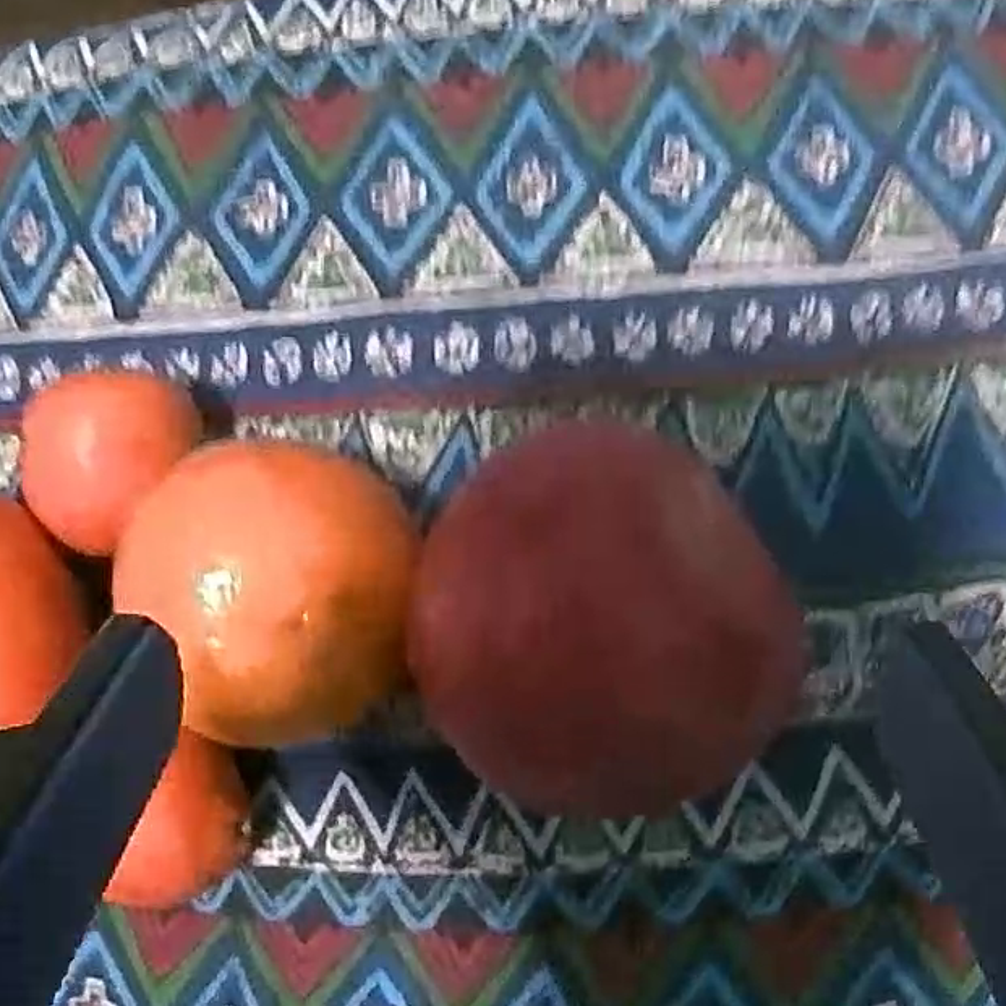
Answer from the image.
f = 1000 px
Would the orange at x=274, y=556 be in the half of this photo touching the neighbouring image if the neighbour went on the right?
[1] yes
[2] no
2
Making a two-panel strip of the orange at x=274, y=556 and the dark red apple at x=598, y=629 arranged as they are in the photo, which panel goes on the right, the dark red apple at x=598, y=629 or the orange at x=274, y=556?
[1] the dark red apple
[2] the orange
1
